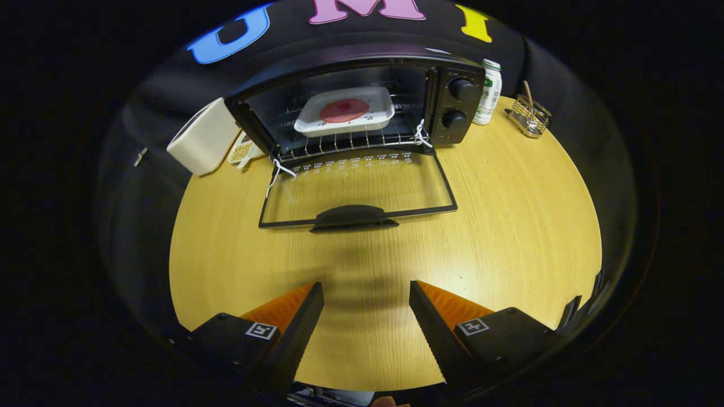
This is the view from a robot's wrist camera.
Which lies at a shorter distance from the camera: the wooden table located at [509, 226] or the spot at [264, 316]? the spot at [264, 316]
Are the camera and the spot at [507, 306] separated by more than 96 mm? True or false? true
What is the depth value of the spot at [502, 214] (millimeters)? approx. 235 mm
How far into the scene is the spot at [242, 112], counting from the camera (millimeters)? approx. 169 mm
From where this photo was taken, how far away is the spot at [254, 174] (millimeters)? approx. 338 mm
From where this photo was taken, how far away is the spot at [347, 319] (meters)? approx. 0.208 m
